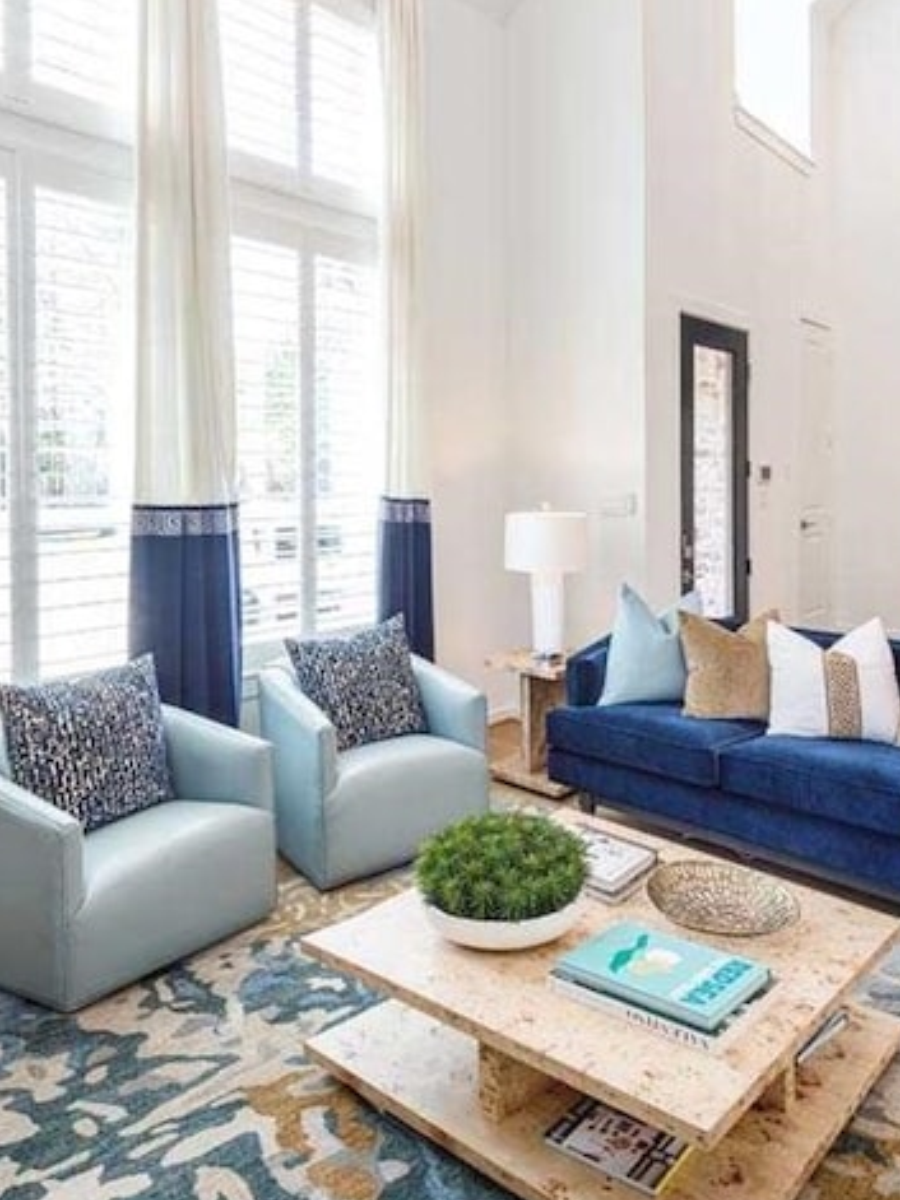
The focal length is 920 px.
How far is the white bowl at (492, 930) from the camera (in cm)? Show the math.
Edges: (422, 913), (582, 911)
True size ~ 33.4 cm
Size in the image = sqrt((582 - 422)**2 + (913 - 911)**2) = 160 px
Distance = focal length * true size / size in the image = 920 * 33.4 / 160 = 192.1 cm
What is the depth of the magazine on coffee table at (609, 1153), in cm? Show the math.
Edges: (557, 1121), (676, 1174)
True size ~ 25.7 cm
Size in the image = sqrt((676 - 557)**2 + (1174 - 1121)**2) = 130 px
Distance = focal length * true size / size in the image = 920 * 25.7 / 130 = 181.9 cm
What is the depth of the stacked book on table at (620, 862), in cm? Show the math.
Edges: (585, 857), (658, 857)
True size ~ 18.3 cm
Size in the image = 658 - 585 = 73 px
Distance = focal length * true size / size in the image = 920 * 18.3 / 73 = 230.6 cm
